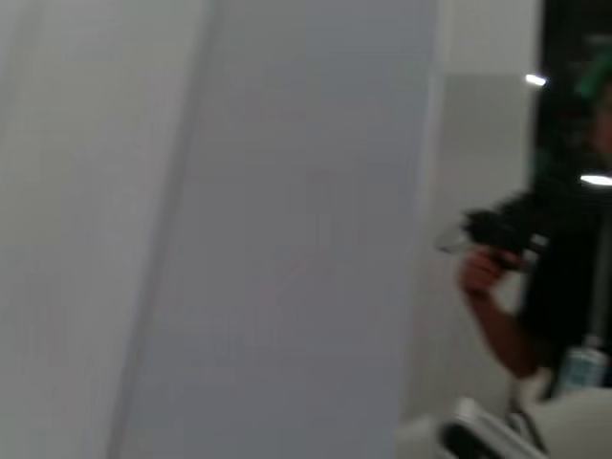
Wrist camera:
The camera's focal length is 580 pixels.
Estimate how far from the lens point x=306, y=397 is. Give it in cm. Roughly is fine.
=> It's about 76cm away.
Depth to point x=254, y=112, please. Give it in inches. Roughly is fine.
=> I'd say 34in.
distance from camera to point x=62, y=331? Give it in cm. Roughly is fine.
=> 62cm.
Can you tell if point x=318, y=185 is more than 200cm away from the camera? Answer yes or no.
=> no
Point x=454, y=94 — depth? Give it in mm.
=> Somewhere near 1793mm.
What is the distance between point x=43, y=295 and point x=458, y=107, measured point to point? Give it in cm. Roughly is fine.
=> I'd say 148cm.
